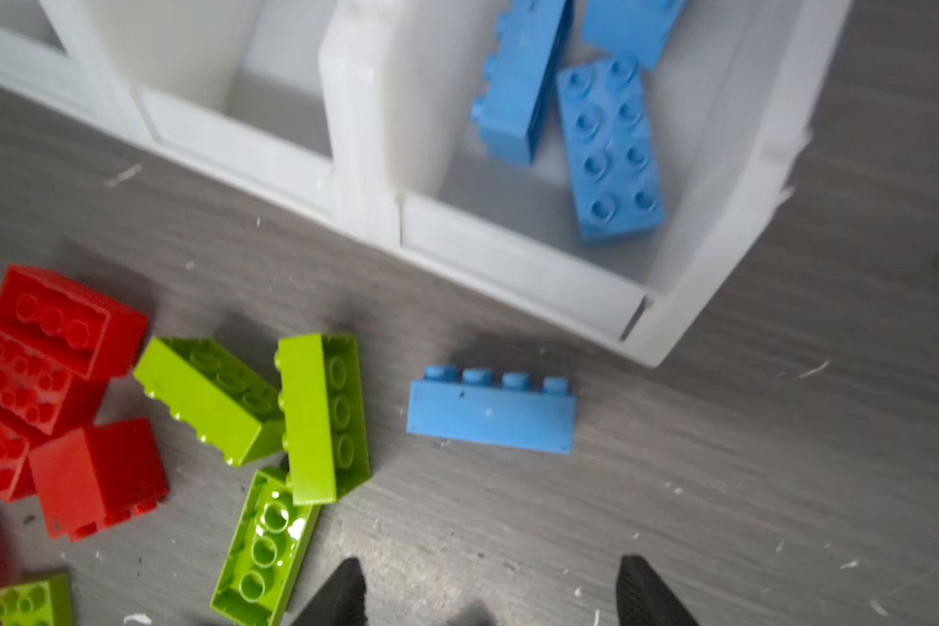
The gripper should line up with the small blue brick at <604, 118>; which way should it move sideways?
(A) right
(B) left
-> (A) right
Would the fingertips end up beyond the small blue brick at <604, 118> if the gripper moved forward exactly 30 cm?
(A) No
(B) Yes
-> (B) Yes
